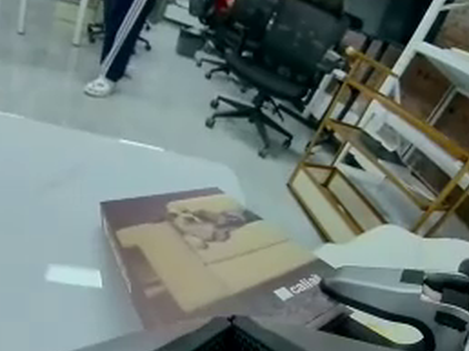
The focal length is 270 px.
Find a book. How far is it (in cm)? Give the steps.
Position in the image: (199, 255)
Opposite edges: (117, 258), (315, 256)
Size in the image = sqrt((315 - 117)**2 + (258 - 256)**2) = 198 px
Real size ~ 17.0 cm
Distance = focal length * real size / size in the image = 270 * 17.0 / 198 = 23.2 cm
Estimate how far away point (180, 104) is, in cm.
187.1
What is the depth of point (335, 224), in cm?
120.7
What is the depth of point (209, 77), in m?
2.667
